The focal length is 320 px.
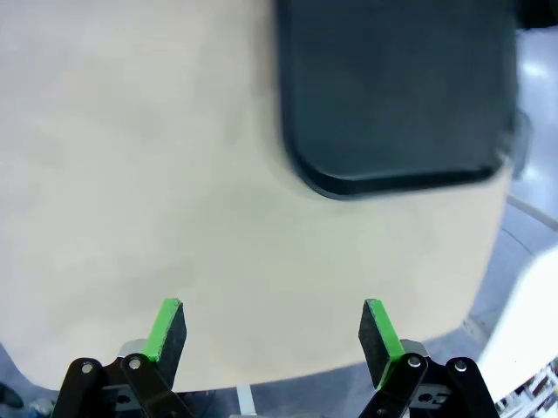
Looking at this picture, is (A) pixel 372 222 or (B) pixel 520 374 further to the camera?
(B) pixel 520 374

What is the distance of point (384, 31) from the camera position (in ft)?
0.674

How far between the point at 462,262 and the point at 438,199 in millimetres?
109

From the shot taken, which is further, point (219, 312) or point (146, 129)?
point (219, 312)

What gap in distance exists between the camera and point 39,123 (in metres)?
0.174

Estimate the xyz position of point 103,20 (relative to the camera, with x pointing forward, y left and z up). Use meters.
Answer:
(0.160, 0.119, 0.132)

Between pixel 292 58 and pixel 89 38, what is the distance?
14.4 centimetres

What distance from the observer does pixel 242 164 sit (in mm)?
227

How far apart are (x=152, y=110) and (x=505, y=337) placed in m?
0.694

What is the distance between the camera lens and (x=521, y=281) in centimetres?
41.7

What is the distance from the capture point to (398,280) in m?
0.316

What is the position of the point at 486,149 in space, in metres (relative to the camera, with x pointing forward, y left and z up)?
(0.273, -0.214, 0.069)

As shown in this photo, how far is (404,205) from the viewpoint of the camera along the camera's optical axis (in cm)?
27.8

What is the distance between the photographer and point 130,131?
197 millimetres

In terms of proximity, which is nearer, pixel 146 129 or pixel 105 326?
pixel 146 129

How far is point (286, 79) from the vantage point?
20.1 cm

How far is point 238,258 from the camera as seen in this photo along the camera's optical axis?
25.8 centimetres

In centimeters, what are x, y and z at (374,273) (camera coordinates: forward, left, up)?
(30.3, -9.5, -5.8)

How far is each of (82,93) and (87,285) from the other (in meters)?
0.158

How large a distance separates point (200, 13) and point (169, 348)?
0.199 m

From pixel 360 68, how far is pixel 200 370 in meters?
0.326

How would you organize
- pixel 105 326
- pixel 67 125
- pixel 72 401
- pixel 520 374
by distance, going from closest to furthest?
pixel 72 401
pixel 67 125
pixel 105 326
pixel 520 374

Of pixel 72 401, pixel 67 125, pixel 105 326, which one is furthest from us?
pixel 105 326
